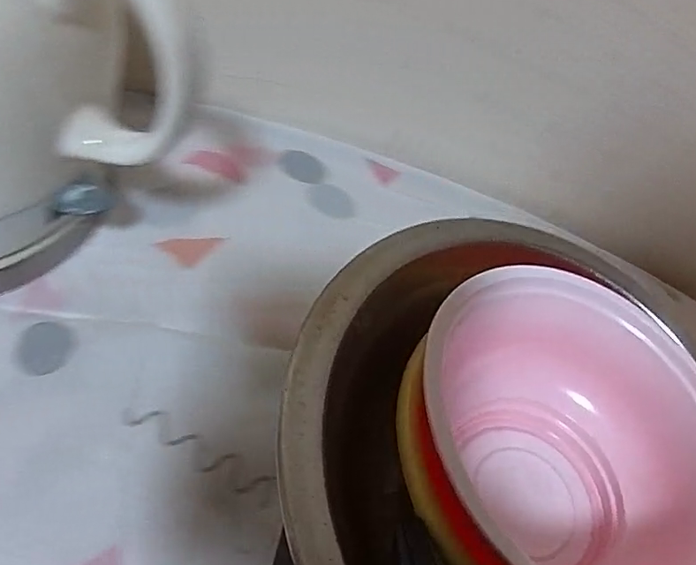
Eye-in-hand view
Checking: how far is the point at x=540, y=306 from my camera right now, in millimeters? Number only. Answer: 160
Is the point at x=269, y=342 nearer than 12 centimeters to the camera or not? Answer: No.
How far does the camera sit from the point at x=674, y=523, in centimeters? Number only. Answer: 13.4
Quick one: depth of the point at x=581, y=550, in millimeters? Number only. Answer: 141
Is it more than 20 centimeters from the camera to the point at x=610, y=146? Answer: Yes.
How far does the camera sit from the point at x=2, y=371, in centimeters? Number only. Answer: 19.0
